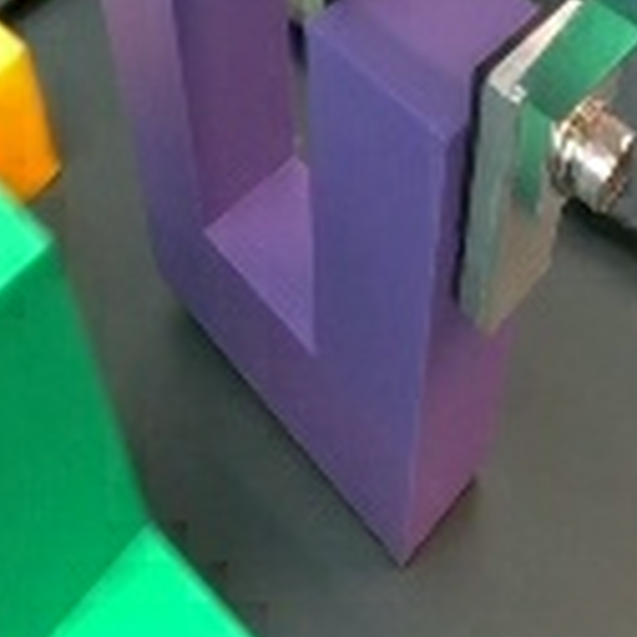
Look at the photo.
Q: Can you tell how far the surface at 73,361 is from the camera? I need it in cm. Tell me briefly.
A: Estimated at 12.0 centimetres.
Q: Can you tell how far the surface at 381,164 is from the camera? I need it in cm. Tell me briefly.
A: Estimated at 14.1 centimetres.
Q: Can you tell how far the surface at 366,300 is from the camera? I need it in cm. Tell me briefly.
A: Estimated at 16.5 centimetres.
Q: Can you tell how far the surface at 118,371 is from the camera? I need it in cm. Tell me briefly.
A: Estimated at 22.9 centimetres.
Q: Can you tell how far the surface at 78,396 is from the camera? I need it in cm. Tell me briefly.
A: Estimated at 12.3 centimetres.
